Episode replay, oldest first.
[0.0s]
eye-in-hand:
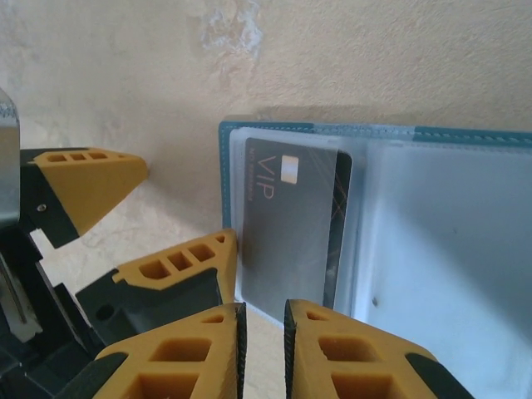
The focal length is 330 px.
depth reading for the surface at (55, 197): 193 millimeters
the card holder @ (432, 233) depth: 113 millimeters
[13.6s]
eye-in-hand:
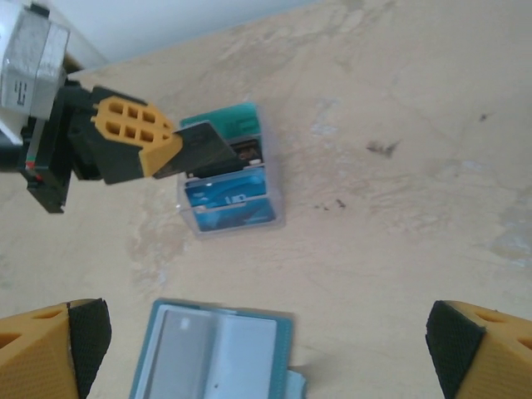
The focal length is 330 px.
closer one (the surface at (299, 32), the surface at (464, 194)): The surface at (464, 194)
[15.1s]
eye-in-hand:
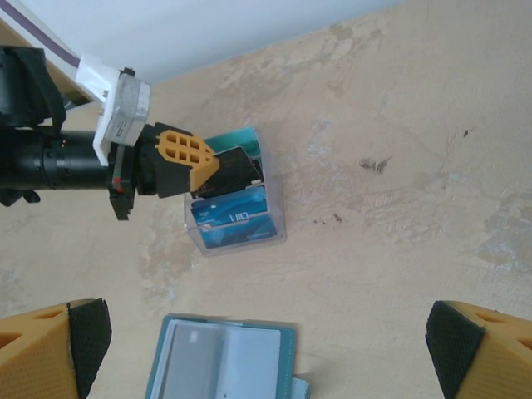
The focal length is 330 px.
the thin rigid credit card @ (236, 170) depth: 351 millimeters
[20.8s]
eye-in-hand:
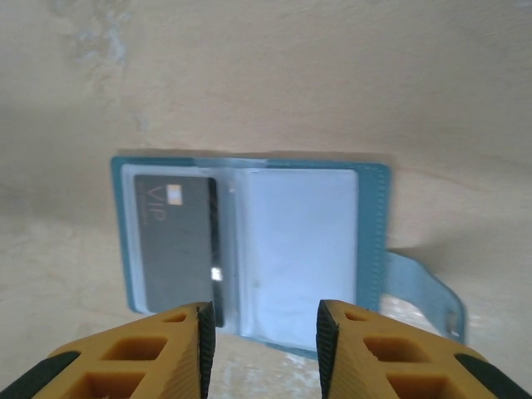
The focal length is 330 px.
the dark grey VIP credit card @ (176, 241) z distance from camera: 190 millimeters
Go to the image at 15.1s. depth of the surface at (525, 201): 297 millimeters
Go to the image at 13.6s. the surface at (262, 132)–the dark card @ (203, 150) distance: 89 millimeters
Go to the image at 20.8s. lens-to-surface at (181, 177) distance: 179 millimeters
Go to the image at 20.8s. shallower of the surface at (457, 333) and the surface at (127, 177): The surface at (457, 333)
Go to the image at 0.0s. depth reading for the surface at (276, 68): 150 millimeters
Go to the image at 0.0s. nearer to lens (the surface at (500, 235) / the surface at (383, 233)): The surface at (500, 235)
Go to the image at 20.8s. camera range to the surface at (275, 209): 165 millimeters
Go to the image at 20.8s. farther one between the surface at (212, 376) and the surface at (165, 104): The surface at (212, 376)
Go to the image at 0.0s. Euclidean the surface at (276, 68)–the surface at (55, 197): 149 millimeters
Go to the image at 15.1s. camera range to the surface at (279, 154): 430 millimeters
